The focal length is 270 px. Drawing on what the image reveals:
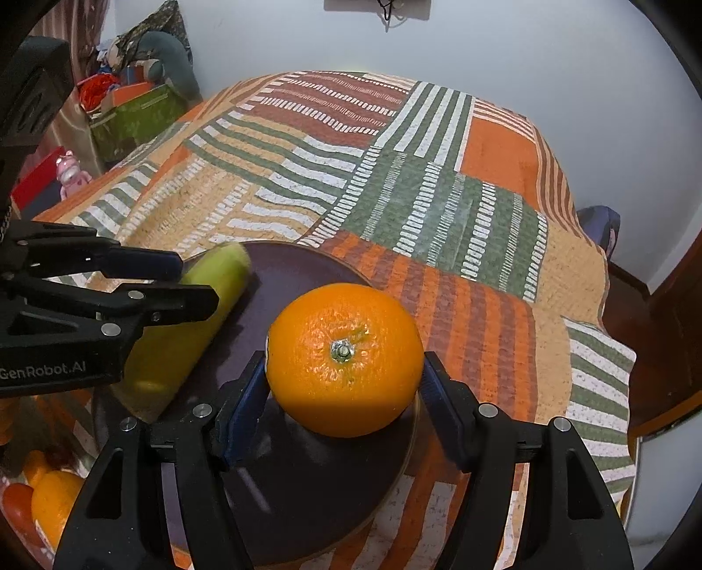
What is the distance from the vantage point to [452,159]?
0.271 metres

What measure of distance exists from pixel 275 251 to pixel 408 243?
0.125m

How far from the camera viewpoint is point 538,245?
0.741ft

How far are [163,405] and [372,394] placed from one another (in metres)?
0.116

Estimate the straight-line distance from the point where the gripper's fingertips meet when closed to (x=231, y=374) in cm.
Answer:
6.3

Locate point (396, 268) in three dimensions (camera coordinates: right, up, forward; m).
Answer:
(0.039, 0.016, 0.196)

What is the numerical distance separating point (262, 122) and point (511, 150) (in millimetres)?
336

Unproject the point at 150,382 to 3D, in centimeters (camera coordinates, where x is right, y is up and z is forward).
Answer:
(-9.9, -4.7, 10.8)

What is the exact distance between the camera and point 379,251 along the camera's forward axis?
0.729ft

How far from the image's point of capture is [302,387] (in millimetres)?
87

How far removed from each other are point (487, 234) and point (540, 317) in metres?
0.102

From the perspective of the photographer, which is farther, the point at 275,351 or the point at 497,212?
the point at 497,212

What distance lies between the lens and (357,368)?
0.087m

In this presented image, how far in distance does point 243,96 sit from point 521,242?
0.405 meters

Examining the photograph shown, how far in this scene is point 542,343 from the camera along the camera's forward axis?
14.8 cm

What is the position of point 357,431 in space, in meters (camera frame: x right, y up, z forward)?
(0.005, -0.052, 0.090)

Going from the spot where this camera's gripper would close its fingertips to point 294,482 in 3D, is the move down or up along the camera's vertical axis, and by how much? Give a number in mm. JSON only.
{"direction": "down", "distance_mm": 52}

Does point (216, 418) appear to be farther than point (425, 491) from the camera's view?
No

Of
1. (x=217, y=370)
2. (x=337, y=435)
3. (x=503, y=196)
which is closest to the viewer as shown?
(x=337, y=435)

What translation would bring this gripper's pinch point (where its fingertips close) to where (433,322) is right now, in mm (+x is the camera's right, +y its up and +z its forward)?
(55, 17, 33)

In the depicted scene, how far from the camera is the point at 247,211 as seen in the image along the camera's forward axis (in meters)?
0.238

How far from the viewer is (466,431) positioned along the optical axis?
0.064 metres

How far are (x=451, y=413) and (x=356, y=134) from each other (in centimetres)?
32.2

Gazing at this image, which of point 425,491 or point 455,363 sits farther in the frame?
point 455,363

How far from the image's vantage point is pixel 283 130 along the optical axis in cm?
28.3

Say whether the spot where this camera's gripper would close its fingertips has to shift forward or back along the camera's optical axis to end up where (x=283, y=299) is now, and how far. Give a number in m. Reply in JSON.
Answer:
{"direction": "forward", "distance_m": 0.031}

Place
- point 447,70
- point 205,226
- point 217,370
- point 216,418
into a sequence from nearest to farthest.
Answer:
1. point 216,418
2. point 217,370
3. point 205,226
4. point 447,70
